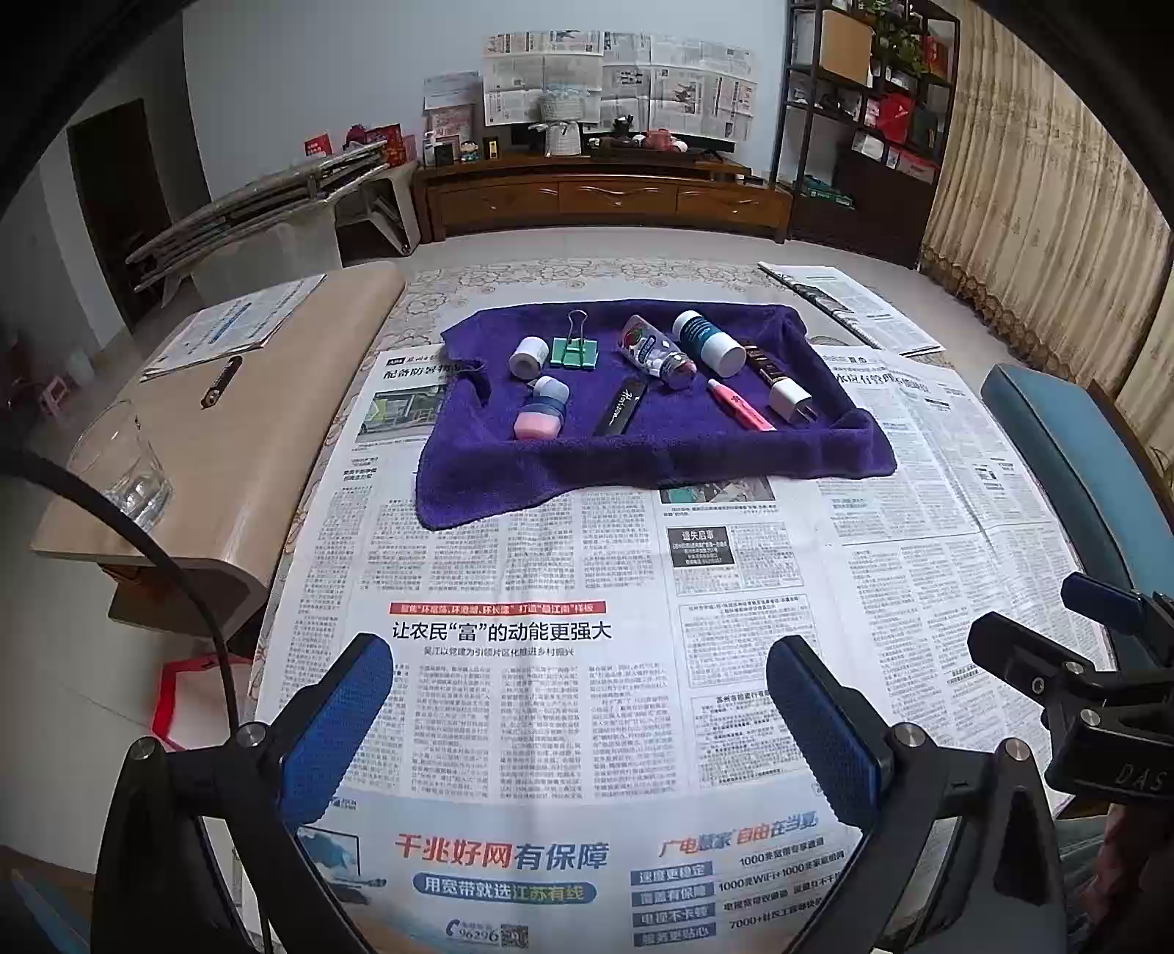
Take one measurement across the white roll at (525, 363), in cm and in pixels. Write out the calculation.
Physical size ≈ 4.2 cm
Endpoints: (518, 379), (539, 337)
Apparent size = √((539 - 518)² + (379 - 337)²) = 47 px
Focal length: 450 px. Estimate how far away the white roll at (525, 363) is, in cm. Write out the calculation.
Depth = focal length · physical size / apparent size = 450 · 4.2 / 47 = 40.2 cm
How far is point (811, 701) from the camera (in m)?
0.082
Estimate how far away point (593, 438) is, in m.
0.298
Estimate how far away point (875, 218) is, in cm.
176.3
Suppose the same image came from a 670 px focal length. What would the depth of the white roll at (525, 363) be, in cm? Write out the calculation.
Depth = focal length · physical size / apparent size = 670 · 4.2 / 47 = 59.9 cm
